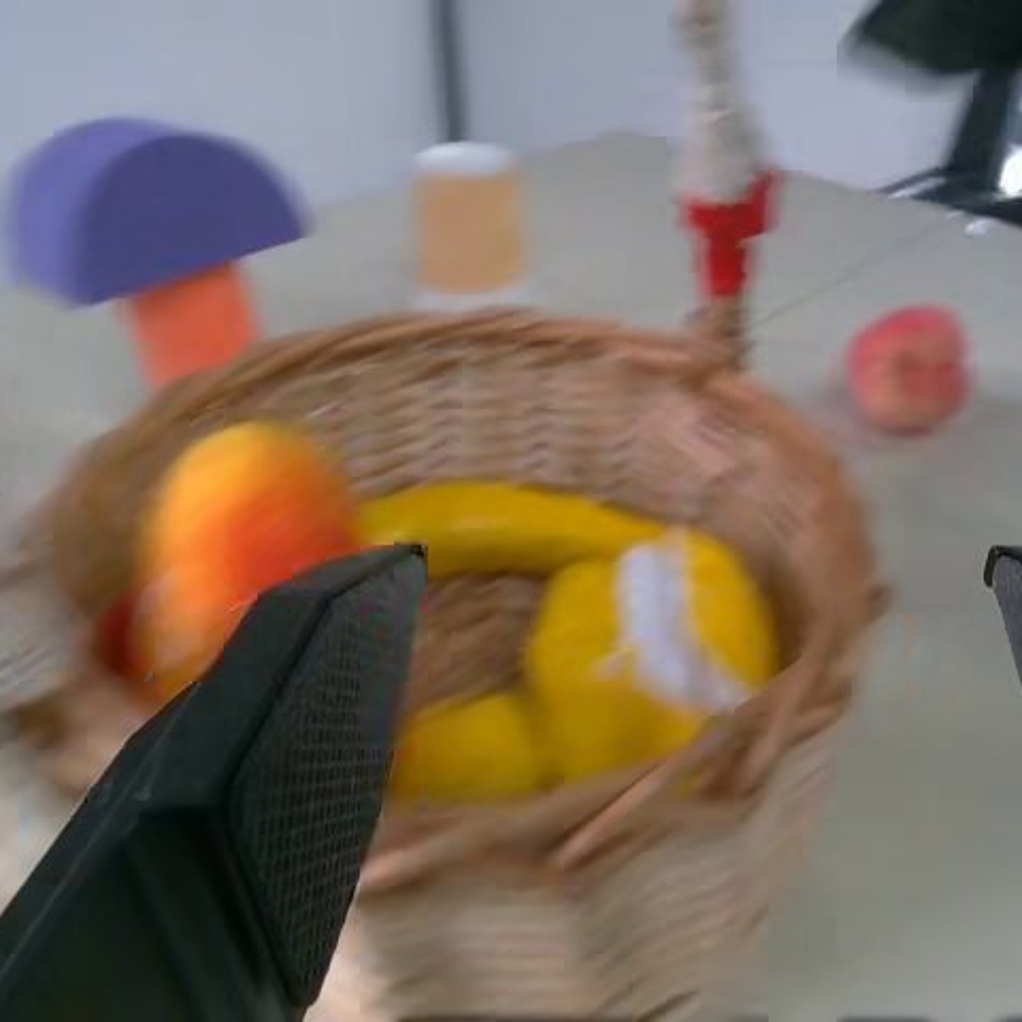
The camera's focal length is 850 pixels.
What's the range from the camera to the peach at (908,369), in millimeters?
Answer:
393 millimeters
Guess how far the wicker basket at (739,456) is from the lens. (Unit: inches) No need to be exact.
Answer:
10 inches
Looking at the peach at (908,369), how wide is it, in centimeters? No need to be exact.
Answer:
6 centimeters
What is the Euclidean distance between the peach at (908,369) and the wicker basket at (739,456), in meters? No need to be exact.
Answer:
0.18 meters
